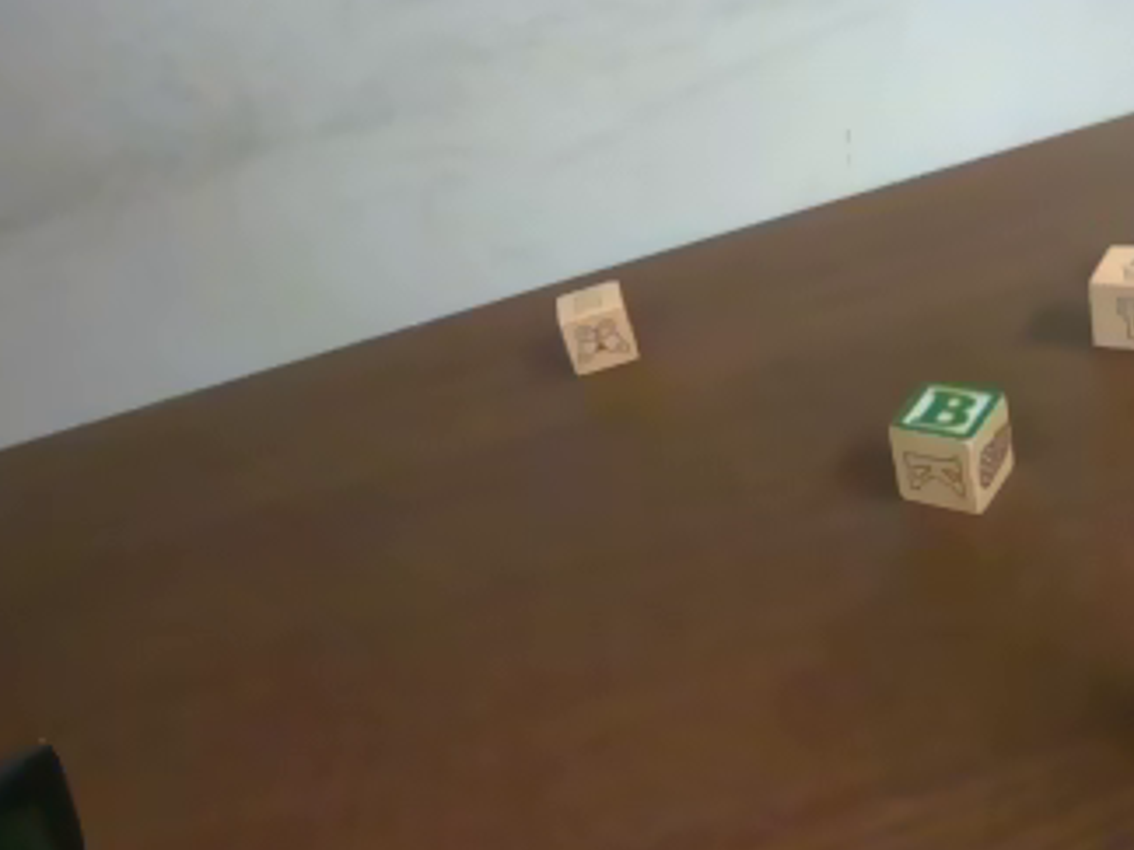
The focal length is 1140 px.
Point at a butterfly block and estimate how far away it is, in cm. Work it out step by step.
Position in the image: (946, 431)
Endpoints: (890, 449), (1009, 449)
Apparent size = 1009 − 890 = 119 px
Physical size ≈ 3.9 cm
Depth = focal length × physical size / apparent size = 1140 × 3.9 / 119 = 37.4 cm
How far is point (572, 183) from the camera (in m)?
0.609
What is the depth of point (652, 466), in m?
0.457
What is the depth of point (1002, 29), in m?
0.592
